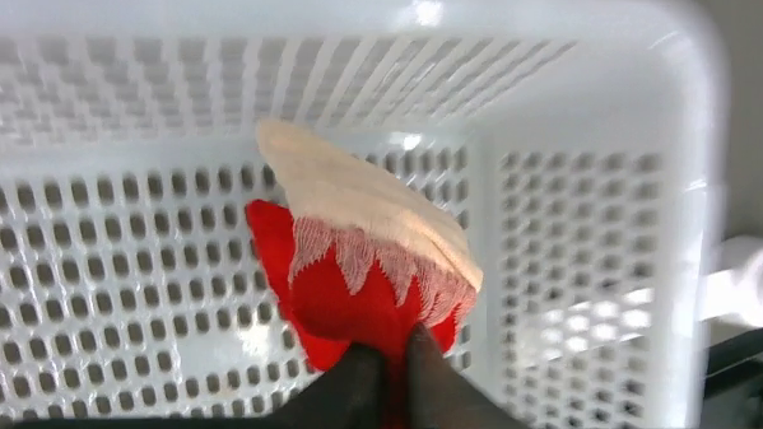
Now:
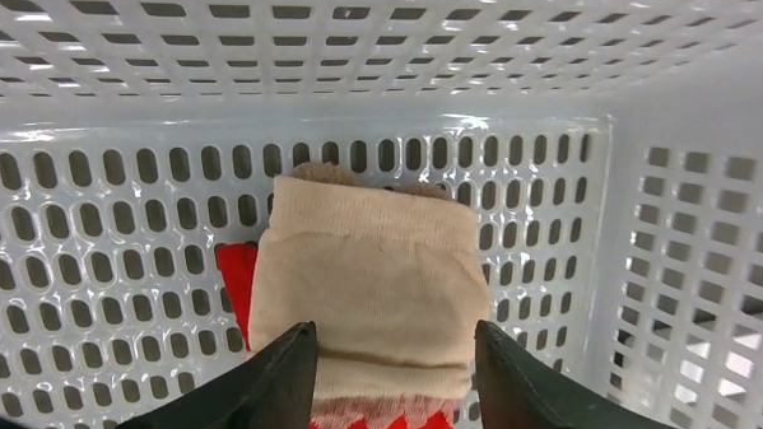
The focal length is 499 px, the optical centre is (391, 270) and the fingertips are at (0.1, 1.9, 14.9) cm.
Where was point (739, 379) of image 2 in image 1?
[581, 333]
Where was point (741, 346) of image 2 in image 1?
[579, 305]
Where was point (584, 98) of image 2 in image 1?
[457, 117]
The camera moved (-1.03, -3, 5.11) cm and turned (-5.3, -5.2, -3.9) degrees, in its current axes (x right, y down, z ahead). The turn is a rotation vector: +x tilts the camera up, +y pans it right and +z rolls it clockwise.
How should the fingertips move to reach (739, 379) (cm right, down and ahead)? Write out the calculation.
Same point in image 1: (581, 333)
Lens distortion: small
Without the rotation = (581, 333) rotated by (5.3, 5.2, 3.9) degrees = (630, 303)
Shift in x = 630 - 739 = -109 px
Pixels from centre = 630 - 391 = 239 px
Depth = (focal length · move right - pixels from centre · move ahead) / shift = (499 · (-1.03) - 239 · 5.11) / (-109) = (-513.97 - 1221.29) / (-109) = -1735.26 / (-109) = 15.9 cm
Right of the camera ≈ 11.3 cm
Down from the camera ≈ 3.5 cm
From the fingertips = (right, down, depth) - fingertips = (11.3, 3.5, 15.9) - (0.1, 1.9, 14.9) = (11.2, 1.6, 1.0) cm
Is that point where the fingertips would close? no
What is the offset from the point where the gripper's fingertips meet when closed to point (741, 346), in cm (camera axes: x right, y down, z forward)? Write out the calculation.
Same point in image 1: (579, 305)
Lens distortion: small
Without the rotation = (579, 305) rotated by (5.3, 5.2, 3.9) degrees = (631, 274)
Shift in x = 631 - 741 = -110 px
Pixels from centre = 631 - 391 = 240 px
Depth = (focal length · move right - pixels from centre · move ahead) / shift = (499 · (-1.03) - 240 · 5.11) / (-110) = (-513.97 - 1226.4) / (-110) = -1740.37 / (-110) = 15.8 cm
Right of the camera ≈ 11.3 cm
Down from the camera ≈ 2.4 cm
From the fingertips = (right, down, depth) - fingertips = (11.3, 2.4, 15.8) - (0.1, 1.9, 14.9) = (11.2, 0.5, 0.9) cm
Is that point where the fingertips would close? no
